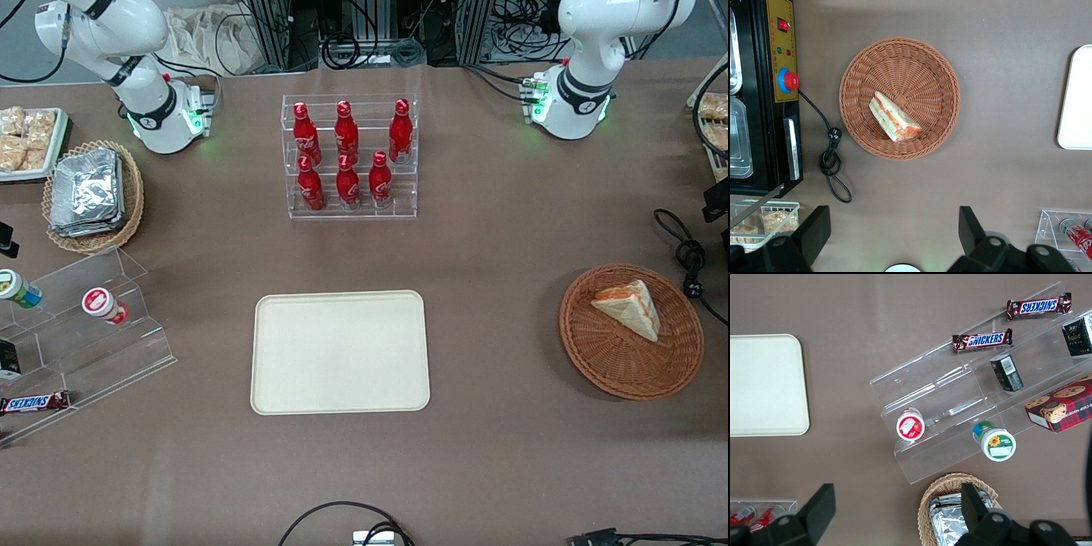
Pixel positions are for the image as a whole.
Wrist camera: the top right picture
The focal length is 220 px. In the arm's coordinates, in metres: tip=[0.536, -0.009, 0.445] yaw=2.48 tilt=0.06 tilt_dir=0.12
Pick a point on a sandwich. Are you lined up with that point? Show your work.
Sandwich: pixel (894, 117)
Where the gripper would land: (912, 130)
Offset right in the image ~ -0.039 m
Offset up in the image ~ 0.031 m
Image right, in the arm's axes = (cos(yaw), sin(yaw)) = (cos(2.48), sin(2.48)) = (-0.789, 0.614)
Image up, in the arm's axes = (-sin(yaw), cos(yaw)) = (-0.614, -0.789)
Move = offset right * image right + offset up * image up = -0.039 * (-0.789, 0.614) + 0.031 * (-0.614, -0.789) = (0.012, -0.048) m
New position = tip + move = (0.536, -0.009) + (0.012, -0.048) = (0.548, -0.057) m
Length of the move = sqrt(0.012**2 + (-0.048)**2) = 0.049 m
Lined up (within 0.02 m)? 0.049 >= 0.02, so no
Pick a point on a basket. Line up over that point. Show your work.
Basket: pixel (927, 68)
Where the gripper would land: (912, 130)
Offset right in the image ~ 0.038 m
Offset up in the image ~ 0.145 m
Image right, in the arm's axes = (cos(yaw), sin(yaw)) = (cos(2.48), sin(2.48)) = (-0.789, 0.614)
Image up, in the arm's axes = (-sin(yaw), cos(yaw)) = (-0.614, -0.789)
Move = offset right * image right + offset up * image up = 0.038 * (-0.789, 0.614) + 0.145 * (-0.614, -0.789) = (-0.119, -0.091) m
New position = tip + move = (0.536, -0.009) + (-0.119, -0.091) = (0.417, -0.100) m
Length of the move = sqrt((-0.119)**2 + (-0.091)**2) = 0.150 m
Lined up to begin with (within 0.02 m)? 0.150 >= 0.02, so no
